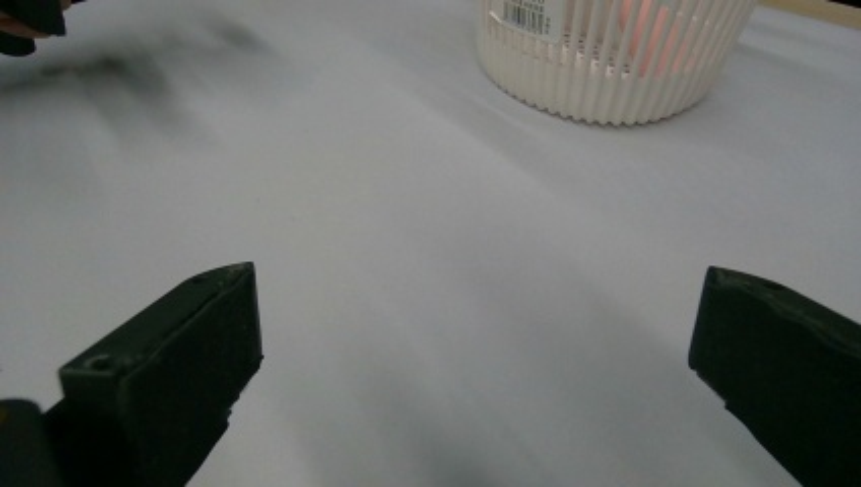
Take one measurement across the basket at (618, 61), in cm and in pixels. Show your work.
Physical size ≈ 13.2 cm
Edges: (480, 62), (723, 62)
Size in pixels = 723 - 480 = 243 px
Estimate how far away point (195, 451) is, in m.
0.068
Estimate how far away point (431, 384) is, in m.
0.157
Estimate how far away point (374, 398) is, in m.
0.155
